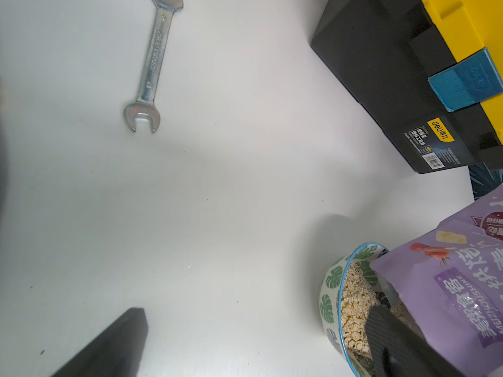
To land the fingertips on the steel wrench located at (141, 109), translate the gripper 4 inches to the left, 2 inches up and 5 inches forward.
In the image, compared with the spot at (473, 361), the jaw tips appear higher.
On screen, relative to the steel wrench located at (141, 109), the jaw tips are lower.
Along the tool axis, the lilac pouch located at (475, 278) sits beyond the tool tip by 3 inches.
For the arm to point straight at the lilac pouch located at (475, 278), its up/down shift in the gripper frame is 3 inches down.
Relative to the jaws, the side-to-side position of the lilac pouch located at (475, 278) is 8 inches to the right.
